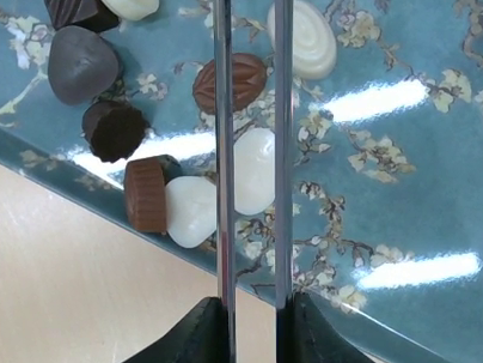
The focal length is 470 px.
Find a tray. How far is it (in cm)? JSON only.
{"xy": [475, 218], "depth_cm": 23.4}
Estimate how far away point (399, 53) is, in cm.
21.8
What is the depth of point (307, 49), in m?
0.208
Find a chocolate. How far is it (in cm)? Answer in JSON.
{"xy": [84, 65], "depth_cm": 20.5}
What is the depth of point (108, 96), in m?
0.229
